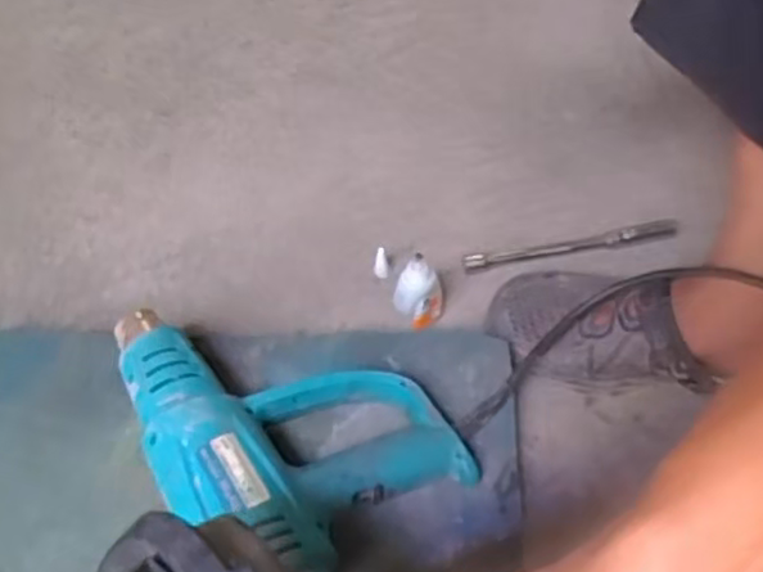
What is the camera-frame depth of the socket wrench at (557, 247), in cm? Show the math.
Edges: (462, 266), (678, 227)
True size parallel to the image plane: about 20.3 cm
Apparent size = sqrt((678 - 462)^2 + (266 - 227)^2) = 219 px
Focal length: about 820 px
Distance = focal length * true size / apparent size = 820 * 20.3 / 219 = 76.0 cm
